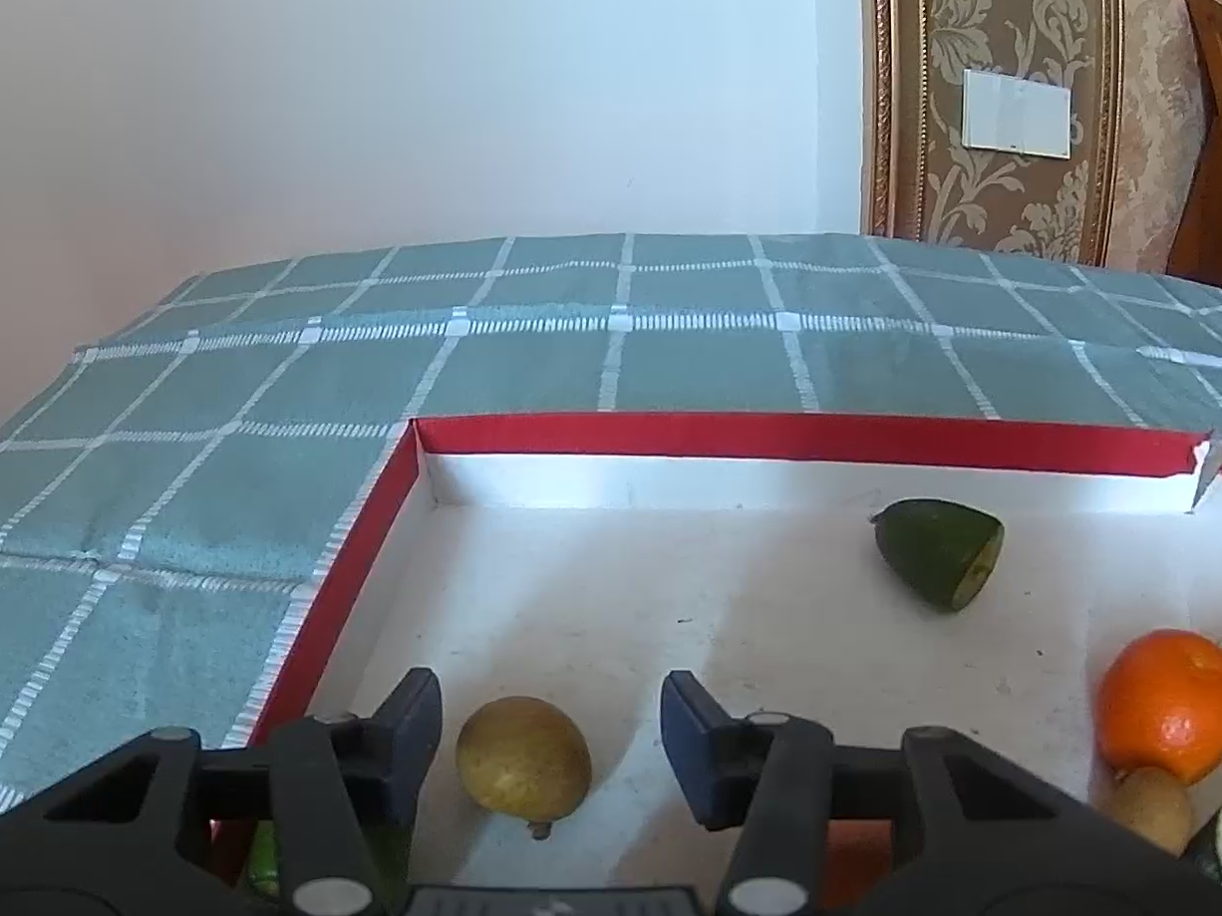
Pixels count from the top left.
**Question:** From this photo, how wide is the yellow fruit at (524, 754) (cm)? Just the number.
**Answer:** 3.0

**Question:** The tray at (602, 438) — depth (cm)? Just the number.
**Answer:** 24.0

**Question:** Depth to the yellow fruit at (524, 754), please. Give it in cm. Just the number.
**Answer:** 14.5

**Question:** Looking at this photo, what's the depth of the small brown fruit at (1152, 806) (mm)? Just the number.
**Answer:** 113

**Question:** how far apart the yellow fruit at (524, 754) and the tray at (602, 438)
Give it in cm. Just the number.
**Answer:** 12.1

